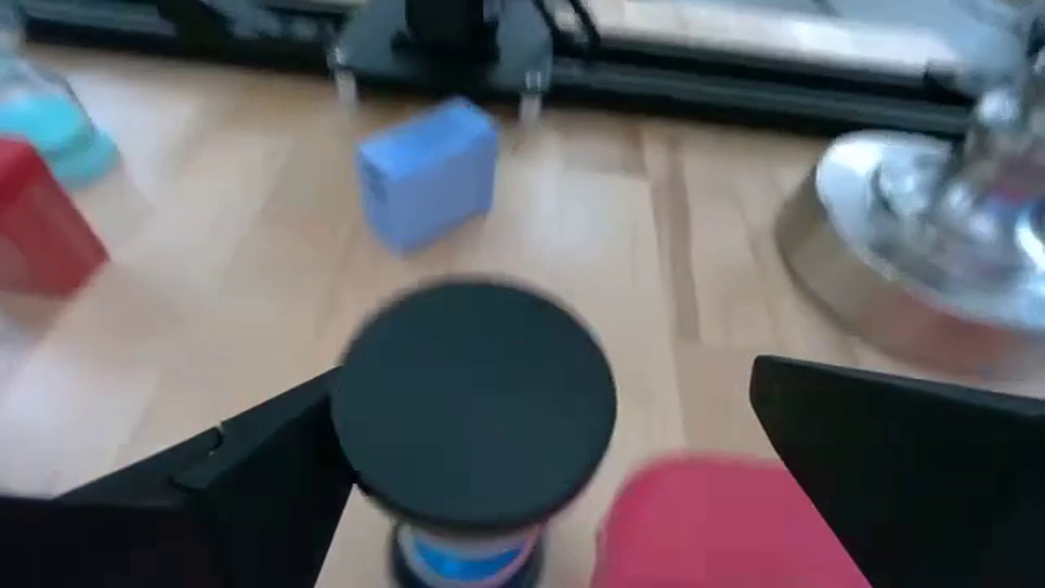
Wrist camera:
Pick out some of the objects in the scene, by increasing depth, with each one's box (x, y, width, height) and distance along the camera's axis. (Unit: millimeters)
- black round lid jar: [331, 281, 285, 251]; 84 mm
- red box: [0, 139, 108, 157]; 193 mm
- blue box: [356, 100, 142, 153]; 211 mm
- teal lid container: [0, 52, 118, 137]; 231 mm

